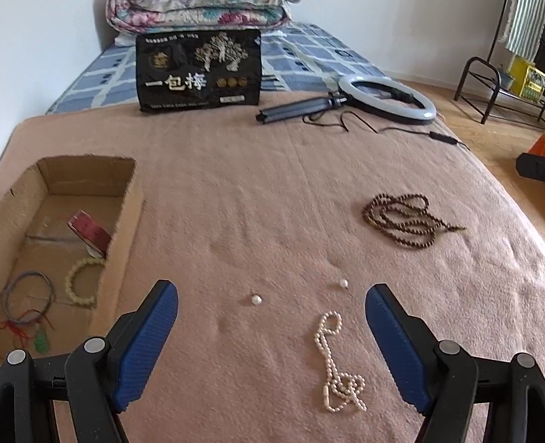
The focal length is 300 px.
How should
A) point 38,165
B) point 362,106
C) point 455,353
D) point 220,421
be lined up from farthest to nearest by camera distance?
1. point 362,106
2. point 38,165
3. point 220,421
4. point 455,353

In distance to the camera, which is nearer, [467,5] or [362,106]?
[362,106]

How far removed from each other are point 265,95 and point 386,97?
12.53 inches

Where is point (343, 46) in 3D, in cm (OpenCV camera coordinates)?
(29.5, -71.5, 104.4)

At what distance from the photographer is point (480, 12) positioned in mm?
1359

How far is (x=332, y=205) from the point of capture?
377 millimetres

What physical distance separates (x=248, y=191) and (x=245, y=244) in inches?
3.36

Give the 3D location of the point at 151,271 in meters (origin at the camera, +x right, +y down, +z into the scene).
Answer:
(-0.126, 0.053, 0.288)

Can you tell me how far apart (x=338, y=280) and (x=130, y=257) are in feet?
0.737

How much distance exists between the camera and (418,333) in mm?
79

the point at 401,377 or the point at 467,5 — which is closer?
the point at 401,377

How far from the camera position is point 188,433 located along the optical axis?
18.9 cm

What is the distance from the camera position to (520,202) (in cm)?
98.1

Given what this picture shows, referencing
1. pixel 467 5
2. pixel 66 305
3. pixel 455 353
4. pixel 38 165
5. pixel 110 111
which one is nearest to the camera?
pixel 455 353

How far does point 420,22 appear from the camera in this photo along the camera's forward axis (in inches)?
57.11

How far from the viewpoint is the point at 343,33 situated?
147.6cm

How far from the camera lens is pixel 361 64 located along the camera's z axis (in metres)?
0.895

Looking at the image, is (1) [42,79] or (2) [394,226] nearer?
(2) [394,226]

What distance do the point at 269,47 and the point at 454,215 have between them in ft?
2.734

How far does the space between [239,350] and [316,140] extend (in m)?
0.360

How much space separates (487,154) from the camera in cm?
121.6

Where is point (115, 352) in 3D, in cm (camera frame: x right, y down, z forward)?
(-4.4, 3.8, 6.9)

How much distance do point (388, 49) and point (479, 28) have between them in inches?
35.14
